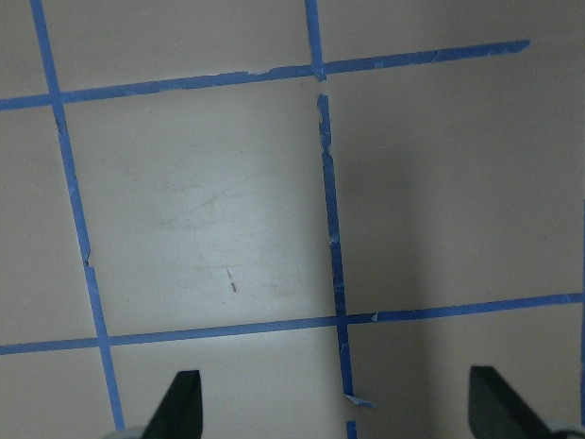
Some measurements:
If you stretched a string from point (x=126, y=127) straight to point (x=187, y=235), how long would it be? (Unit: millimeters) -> 113
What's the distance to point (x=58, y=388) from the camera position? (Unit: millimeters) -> 455
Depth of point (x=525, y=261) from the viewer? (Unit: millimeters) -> 417
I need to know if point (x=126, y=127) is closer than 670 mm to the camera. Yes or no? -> Yes.
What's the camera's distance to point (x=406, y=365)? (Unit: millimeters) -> 441
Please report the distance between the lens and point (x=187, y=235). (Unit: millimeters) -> 421
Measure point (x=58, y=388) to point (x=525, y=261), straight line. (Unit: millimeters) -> 487
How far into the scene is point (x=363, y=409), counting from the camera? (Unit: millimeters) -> 451
